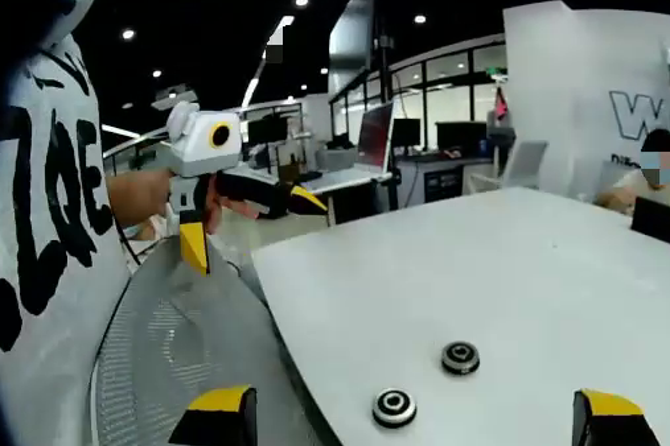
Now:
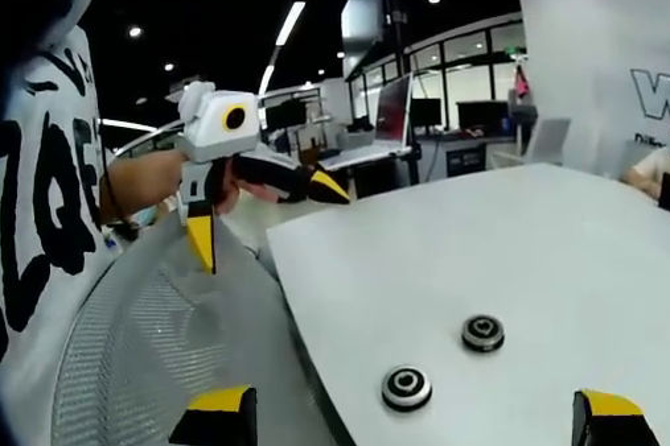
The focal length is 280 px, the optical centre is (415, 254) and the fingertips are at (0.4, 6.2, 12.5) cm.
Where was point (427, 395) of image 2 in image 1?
[412, 413]
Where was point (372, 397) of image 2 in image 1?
[363, 415]
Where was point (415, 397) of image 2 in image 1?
[402, 416]
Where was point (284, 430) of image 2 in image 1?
[280, 445]
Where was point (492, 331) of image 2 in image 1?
[468, 356]
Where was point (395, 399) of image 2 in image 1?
[385, 417]
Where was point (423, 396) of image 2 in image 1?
[409, 415]
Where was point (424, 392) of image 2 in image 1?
[410, 411]
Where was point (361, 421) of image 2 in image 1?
[355, 436]
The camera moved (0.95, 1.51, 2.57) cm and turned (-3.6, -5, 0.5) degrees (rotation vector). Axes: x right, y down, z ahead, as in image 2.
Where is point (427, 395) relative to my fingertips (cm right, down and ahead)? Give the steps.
Match in image 1: (412, 413)
Lens distortion: too large to triangulate
Depth by eye ≈ 20.8 cm
Right of the camera ≈ 1.0 cm
Down from the camera ≈ 11.5 cm
From the fingertips = (right, down, depth) - fingertips = (1.0, 11.5, 20.8) - (0.4, 6.2, 12.5) = (0.6, 5.3, 8.3) cm
Between the fingers? no
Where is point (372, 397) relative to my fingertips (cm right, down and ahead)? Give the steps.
Match in image 1: (363, 415)
Lens distortion: too large to triangulate
Depth by eye ≈ 22.3 cm
Right of the camera ≈ -3.8 cm
Down from the camera ≈ 12.8 cm
From the fingertips = (right, down, depth) - fingertips = (-3.8, 12.8, 22.3) - (0.4, 6.2, 12.5) = (-4.2, 6.6, 9.8) cm
Between the fingers? no
